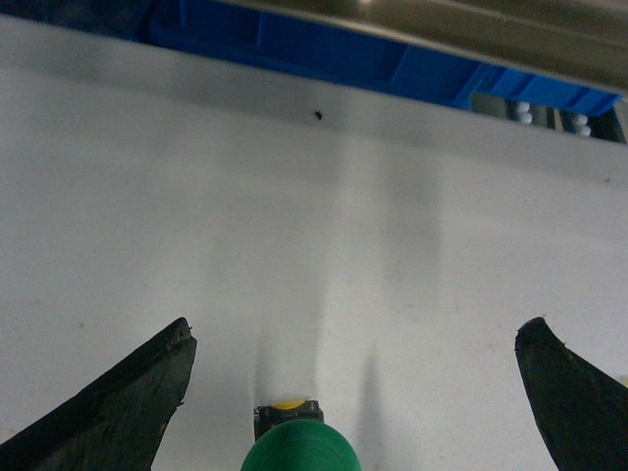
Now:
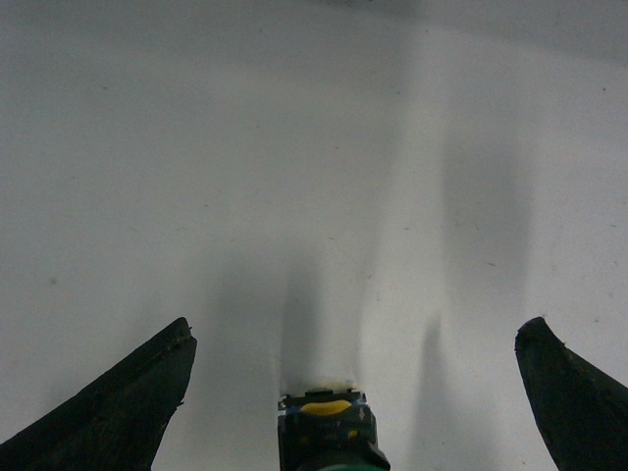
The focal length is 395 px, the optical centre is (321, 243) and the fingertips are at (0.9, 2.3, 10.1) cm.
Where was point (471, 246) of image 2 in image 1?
[396, 293]
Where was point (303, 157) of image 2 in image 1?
[272, 230]
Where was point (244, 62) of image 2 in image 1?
[230, 163]
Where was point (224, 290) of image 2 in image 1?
[212, 330]
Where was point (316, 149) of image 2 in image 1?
[281, 224]
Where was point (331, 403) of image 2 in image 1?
[292, 402]
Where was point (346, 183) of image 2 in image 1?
[304, 249]
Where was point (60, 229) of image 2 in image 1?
[88, 285]
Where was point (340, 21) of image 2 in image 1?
[299, 134]
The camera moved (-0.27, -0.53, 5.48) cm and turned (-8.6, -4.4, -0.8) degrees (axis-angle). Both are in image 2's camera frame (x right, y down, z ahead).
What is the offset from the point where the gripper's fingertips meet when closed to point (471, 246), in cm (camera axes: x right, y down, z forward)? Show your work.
Match in image 1: (396, 293)
Lens distortion: small
Corrected for the turn = (396, 293) rotated by (8.6, 4.4, 0.8) degrees = (427, 235)
Parallax in x = 427 - 471 = -44 px
Pixels from centre = 427 - 321 = 106 px
Depth = (focal length * move right - pixels from centre * move ahead) / parallax = (395 * (-0.27) - 106 * 5.48) / (-44) = (-106.65 - 580.88) / (-44) = -687.53 / (-44) = 15.6 cm
Right of the camera = (x - centre x) * depth / focal length = (471 - 321) * 15.6 / 395 = 5.9 cm
Down from the camera = (y - centre y) * depth / focal length = (246 - 243) * 15.6 / 395 = 0.1 cm
From the fingertips = (right, down, depth) - fingertips = (5.9, 0.1, 15.6) - (0.9, 2.3, 10.1) = (5.0, -2.2, 5.5) cm
Between the fingers? no
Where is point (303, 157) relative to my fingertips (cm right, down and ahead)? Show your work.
Match in image 1: (272, 230)
Lens distortion: small
Corrected for the turn = (272, 230) rotated by (8.6, 4.4, 0.8) degrees = (303, 170)
Parallax in y = 170 - 157 = 13 px
Pixels from centre = 170 - 243 = -73 px
Depth = (focal length * move down - pixels from centre * move ahead) / parallax = (395 * (-0.53) - (-73) * 5.48) / 13 = (-209.35 - (-400.04)) / 13 = 190.69 / 13 = 14.7 cm
Right of the camera = (x - centre x) * depth / focal length = (303 - 321) * 14.7 / 395 = -0.7 cm
Down from the camera = (y - centre y) * depth / focal length = (157 - 243) * 14.7 / 395 = -3.2 cm
From the fingertips = (right, down, depth) - fingertips = (-0.7, -3.2, 14.7) - (0.9, 2.3, 10.1) = (-1.6, -5.5, 4.6) cm
Between the fingers? no
